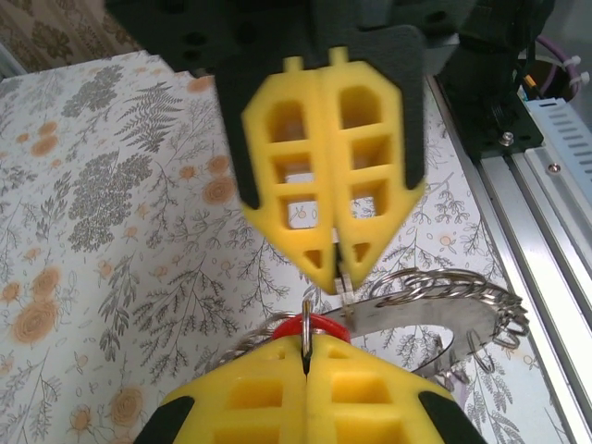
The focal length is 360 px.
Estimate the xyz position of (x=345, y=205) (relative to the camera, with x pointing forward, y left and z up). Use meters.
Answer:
(0.097, -0.012, 0.004)

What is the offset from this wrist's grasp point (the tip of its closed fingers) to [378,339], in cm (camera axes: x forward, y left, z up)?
(18.7, -6.0, -5.7)

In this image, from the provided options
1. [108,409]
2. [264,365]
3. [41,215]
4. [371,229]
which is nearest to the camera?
[264,365]

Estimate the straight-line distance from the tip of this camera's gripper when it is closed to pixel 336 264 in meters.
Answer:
0.026

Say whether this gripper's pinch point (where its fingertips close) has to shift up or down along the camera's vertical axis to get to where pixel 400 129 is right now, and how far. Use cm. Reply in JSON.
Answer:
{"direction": "up", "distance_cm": 5.8}

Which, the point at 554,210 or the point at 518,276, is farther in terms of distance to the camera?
the point at 554,210

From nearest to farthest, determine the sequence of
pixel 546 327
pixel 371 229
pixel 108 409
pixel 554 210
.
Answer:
pixel 371 229
pixel 546 327
pixel 108 409
pixel 554 210

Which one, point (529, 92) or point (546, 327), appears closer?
point (546, 327)

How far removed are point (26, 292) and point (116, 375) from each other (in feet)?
0.506

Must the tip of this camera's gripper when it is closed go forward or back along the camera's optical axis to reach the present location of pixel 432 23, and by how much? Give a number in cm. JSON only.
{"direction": "forward", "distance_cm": 2.1}

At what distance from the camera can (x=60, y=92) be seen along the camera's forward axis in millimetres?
589

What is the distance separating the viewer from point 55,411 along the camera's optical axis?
0.966 feet

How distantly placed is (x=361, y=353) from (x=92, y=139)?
1.759 feet

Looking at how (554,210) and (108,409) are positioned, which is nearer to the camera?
(108,409)

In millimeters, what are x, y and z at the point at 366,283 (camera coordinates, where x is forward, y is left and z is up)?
(308, -58, -52)

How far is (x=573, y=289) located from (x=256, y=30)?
1.009ft

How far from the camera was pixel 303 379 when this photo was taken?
68 mm

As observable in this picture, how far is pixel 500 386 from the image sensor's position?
0.814ft

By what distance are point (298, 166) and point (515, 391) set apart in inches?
9.65

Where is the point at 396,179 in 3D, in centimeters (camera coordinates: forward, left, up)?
(9.4, -2.5, 1.1)

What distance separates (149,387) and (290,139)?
27.2cm

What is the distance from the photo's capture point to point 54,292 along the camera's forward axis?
14.27 inches

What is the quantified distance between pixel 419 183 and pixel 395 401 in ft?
0.179

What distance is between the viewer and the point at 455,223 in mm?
325

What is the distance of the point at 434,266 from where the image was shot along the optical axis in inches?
12.04

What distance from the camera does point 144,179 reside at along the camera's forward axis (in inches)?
16.99

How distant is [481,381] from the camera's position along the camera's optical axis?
25.2 centimetres
